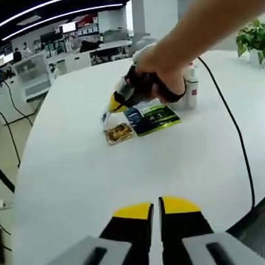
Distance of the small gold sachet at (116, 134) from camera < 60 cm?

yes

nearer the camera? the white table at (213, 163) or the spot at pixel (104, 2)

white table at (213, 163)

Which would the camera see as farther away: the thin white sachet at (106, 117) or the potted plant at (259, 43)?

potted plant

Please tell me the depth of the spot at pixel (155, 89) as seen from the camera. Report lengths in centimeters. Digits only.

28.2

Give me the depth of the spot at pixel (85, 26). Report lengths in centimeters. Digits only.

439.8

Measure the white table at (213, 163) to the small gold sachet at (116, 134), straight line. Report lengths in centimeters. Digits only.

22.3

